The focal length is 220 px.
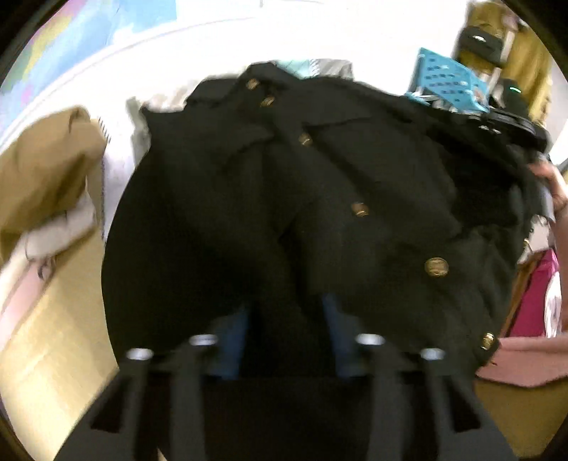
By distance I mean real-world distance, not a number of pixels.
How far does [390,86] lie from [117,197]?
0.807 metres

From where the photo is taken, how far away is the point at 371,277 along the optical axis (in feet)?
0.441

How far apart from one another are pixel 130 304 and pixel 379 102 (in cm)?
38.9

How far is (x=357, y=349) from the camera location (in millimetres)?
75

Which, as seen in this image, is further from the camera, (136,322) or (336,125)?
(336,125)

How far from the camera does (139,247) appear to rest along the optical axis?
0.463 ft

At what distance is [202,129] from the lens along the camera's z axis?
20.8cm

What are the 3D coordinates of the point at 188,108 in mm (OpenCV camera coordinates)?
(-127, -166, 240)

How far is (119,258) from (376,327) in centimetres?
19.0

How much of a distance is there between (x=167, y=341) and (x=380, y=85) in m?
0.790

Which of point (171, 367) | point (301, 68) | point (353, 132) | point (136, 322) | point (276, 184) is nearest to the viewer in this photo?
point (171, 367)

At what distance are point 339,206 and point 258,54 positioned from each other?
0.370 m

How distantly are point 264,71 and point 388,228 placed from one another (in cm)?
28.5

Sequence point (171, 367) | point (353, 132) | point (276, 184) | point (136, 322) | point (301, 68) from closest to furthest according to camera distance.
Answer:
1. point (171, 367)
2. point (136, 322)
3. point (276, 184)
4. point (353, 132)
5. point (301, 68)

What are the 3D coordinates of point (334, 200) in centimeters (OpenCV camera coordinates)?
(3.7, -2.3, 16.0)

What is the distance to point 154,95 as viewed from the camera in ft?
0.884

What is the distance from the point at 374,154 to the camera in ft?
0.694

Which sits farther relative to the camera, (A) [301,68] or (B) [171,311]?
(A) [301,68]

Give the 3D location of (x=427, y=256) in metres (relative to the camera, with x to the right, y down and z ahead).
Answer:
(0.115, 0.019, 0.147)

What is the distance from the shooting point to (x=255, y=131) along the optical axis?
20.4 centimetres

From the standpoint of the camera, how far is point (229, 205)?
0.152 metres

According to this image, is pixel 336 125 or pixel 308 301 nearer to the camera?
pixel 308 301

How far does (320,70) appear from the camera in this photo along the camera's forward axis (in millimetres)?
393
